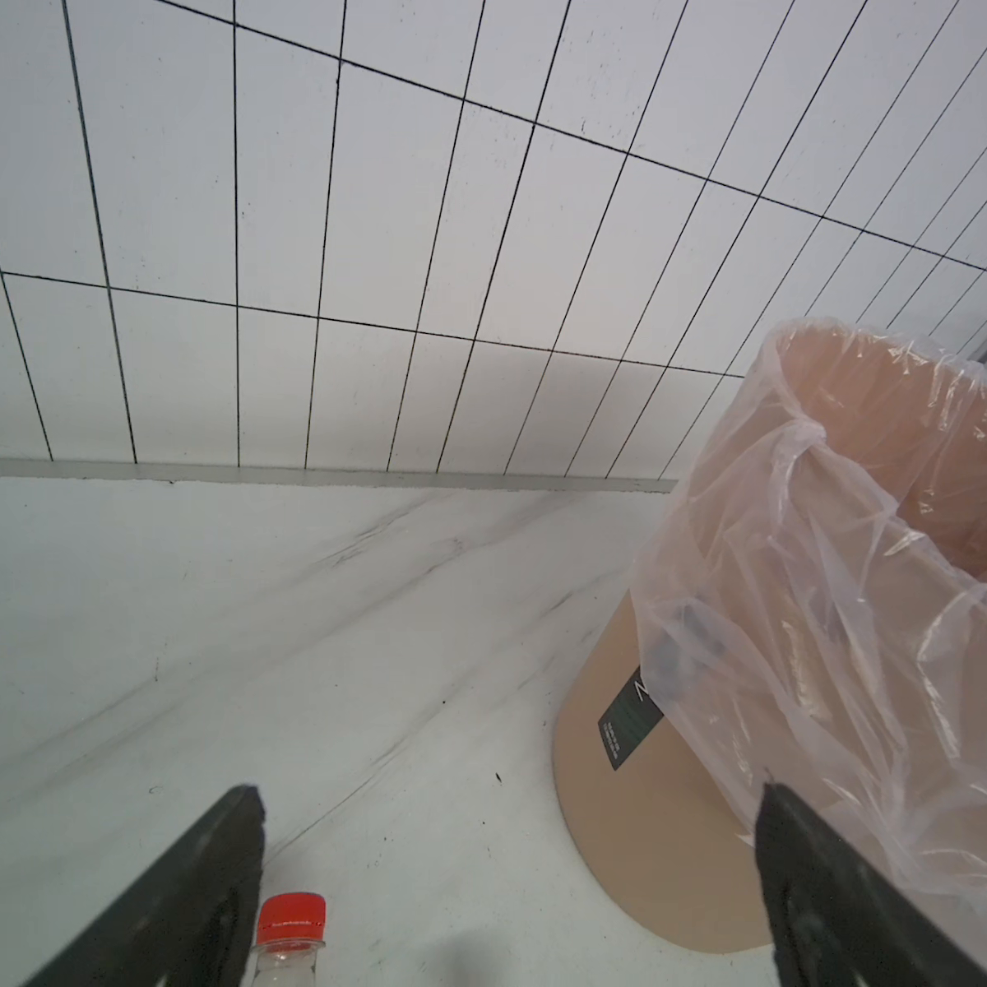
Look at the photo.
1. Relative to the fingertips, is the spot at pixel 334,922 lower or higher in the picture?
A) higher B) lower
B)
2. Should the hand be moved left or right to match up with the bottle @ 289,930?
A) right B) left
B)
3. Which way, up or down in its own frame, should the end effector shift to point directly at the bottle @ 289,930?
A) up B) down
B)
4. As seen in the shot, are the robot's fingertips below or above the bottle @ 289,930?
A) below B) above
B)
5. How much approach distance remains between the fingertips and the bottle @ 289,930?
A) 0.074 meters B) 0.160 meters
A)
